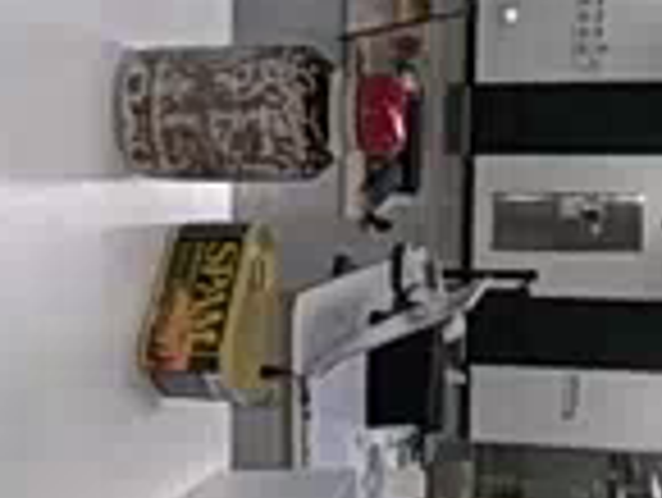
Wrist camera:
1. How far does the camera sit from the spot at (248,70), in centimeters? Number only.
46.1
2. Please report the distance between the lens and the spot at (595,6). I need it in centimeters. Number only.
843.2
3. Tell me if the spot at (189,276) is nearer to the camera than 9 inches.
No
